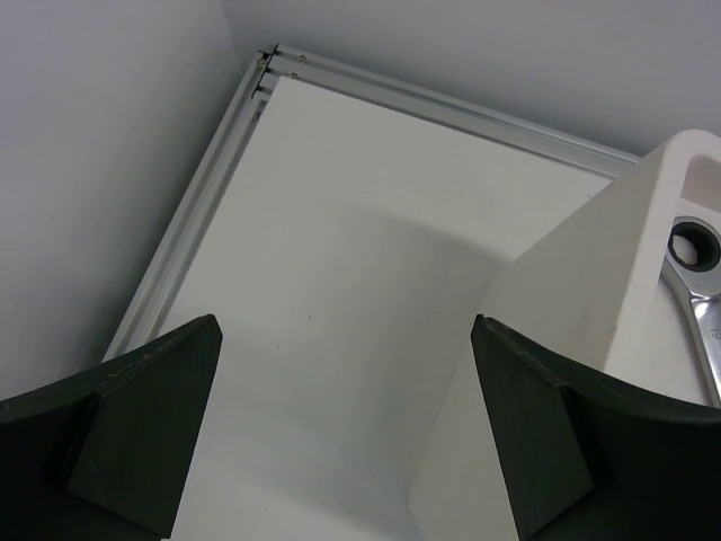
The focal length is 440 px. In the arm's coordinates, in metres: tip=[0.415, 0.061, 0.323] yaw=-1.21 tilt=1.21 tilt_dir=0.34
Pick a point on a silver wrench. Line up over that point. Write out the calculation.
Silver wrench: pixel (694, 281)
Where the gripper would land: (338, 393)
Error right in the image ≈ 0.185 m
Error up in the image ≈ 0.037 m
Image right, in the arm's axes = (cos(yaw), sin(yaw)) = (cos(-1.21), sin(-1.21)) = (0.353, -0.936)
Image up, in the arm's axes = (-sin(yaw), cos(yaw)) = (0.936, 0.353)
Move = error right · image right + error up · image up = 0.185 · (0.353, -0.936) + 0.037 · (0.936, 0.353) = (0.100, -0.160) m
New position = tip + move = (0.415, 0.061) + (0.100, -0.160) = (0.515, -0.099) m
Distance to move = √(0.100² + (-0.160)²) = 0.189 m
Lined up before moving (within 0.02 m)? 0.189 ≥ 0.02, so no
